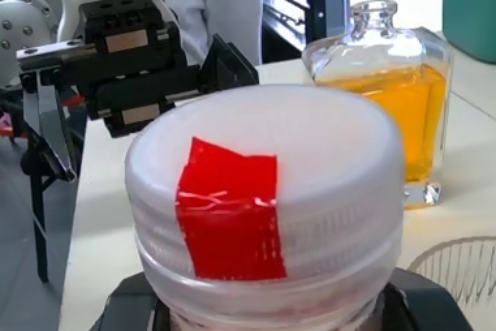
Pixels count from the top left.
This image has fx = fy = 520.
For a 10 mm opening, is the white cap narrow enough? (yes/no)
No

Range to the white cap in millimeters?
56

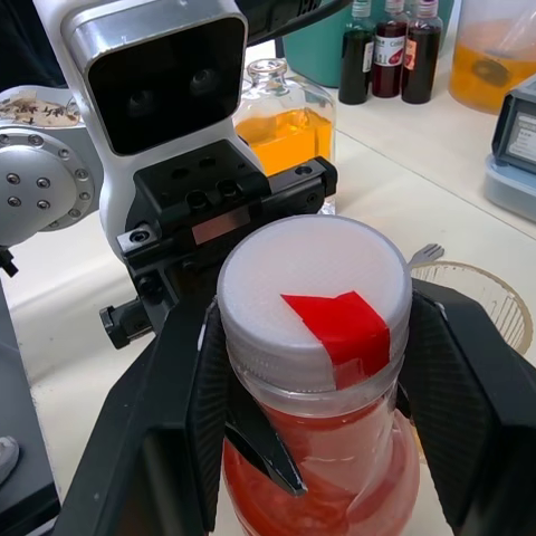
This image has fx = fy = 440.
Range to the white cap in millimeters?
78

